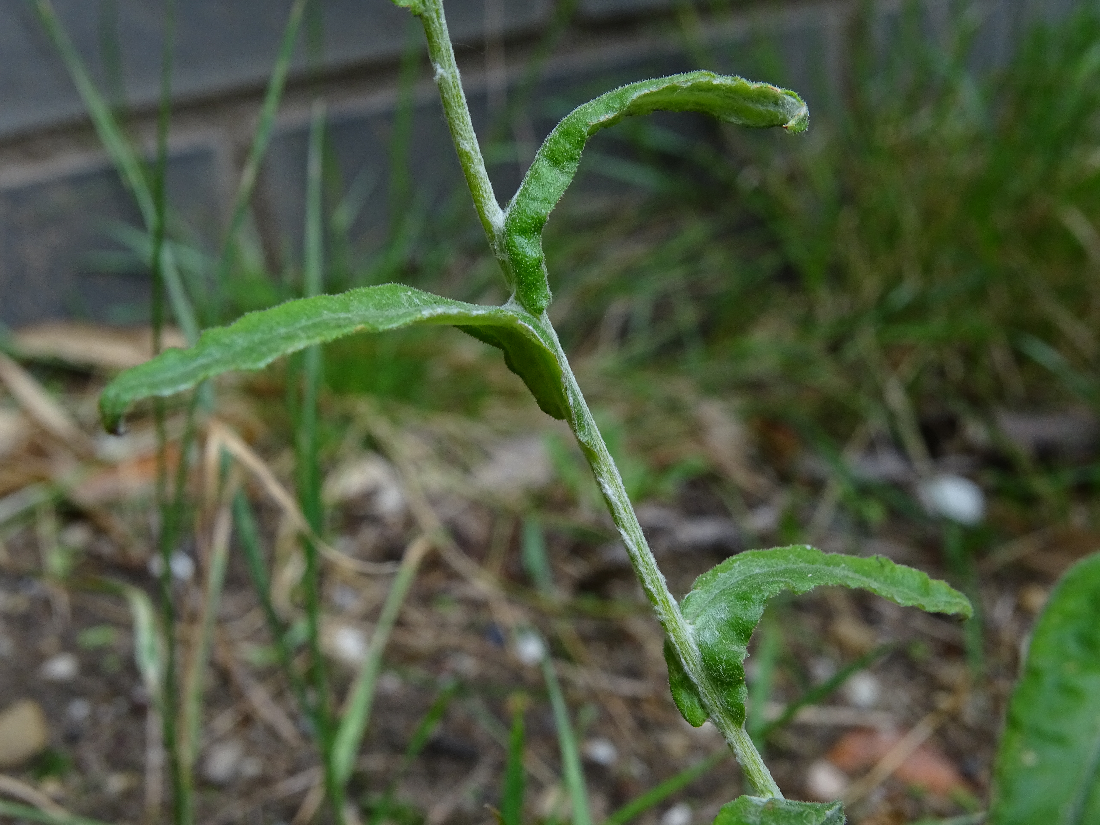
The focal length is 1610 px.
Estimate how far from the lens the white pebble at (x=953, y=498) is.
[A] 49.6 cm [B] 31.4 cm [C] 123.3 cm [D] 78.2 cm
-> [B] 31.4 cm
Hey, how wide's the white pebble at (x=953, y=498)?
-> 0.9 cm
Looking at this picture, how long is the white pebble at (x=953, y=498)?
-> 1.4 cm
